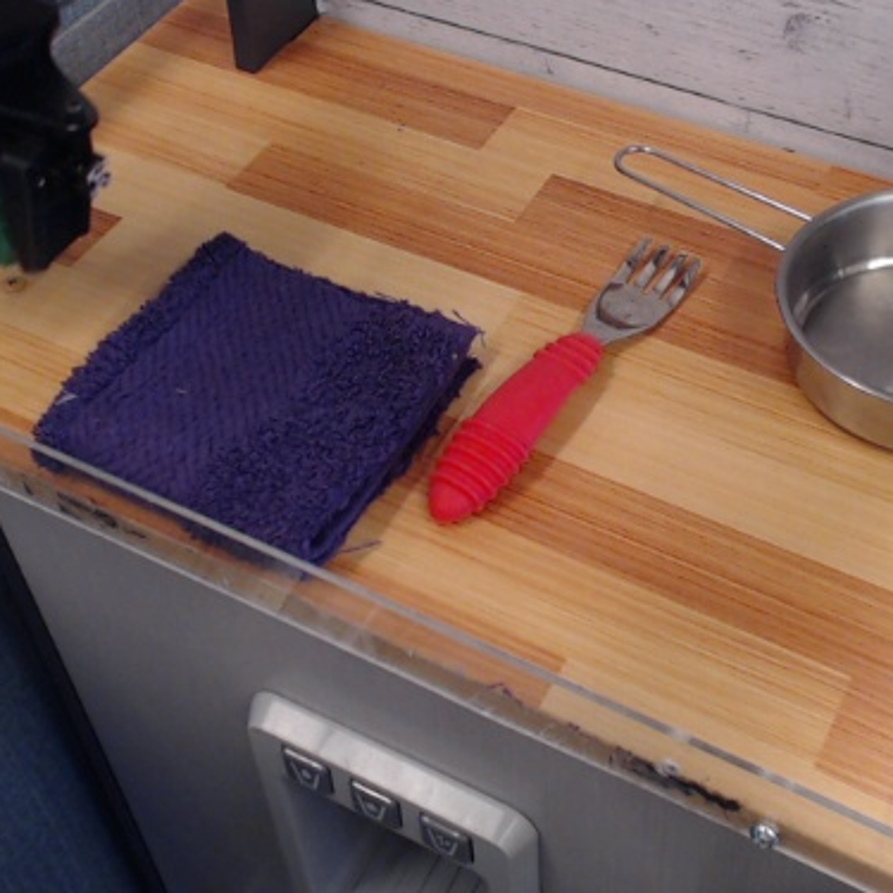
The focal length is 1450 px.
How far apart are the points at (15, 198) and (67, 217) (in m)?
0.030
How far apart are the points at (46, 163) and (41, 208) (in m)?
0.015
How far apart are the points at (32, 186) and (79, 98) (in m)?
0.030
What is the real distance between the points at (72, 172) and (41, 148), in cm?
1.1
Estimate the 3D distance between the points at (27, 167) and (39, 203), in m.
0.013
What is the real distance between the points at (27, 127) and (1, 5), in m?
0.035
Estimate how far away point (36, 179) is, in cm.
42.4
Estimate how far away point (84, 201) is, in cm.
46.0
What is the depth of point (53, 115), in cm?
41.4
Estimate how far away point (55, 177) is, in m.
0.432
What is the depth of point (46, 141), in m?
0.422
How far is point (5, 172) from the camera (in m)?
0.426
